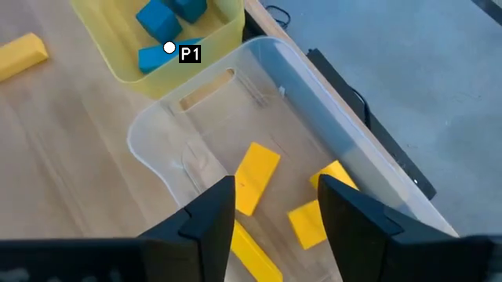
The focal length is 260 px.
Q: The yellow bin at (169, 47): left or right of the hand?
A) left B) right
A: A
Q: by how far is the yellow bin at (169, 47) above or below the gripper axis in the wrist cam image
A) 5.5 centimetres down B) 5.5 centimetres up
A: B
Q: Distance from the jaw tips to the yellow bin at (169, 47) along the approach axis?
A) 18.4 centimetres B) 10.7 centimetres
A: A
